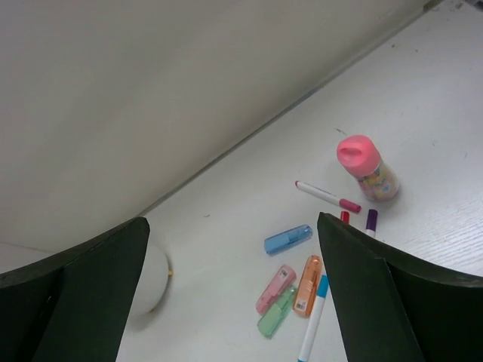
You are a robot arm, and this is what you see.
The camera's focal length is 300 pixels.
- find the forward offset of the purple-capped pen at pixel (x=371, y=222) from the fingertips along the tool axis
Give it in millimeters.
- 141 mm.
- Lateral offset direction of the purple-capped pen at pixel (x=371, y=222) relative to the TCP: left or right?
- Right.
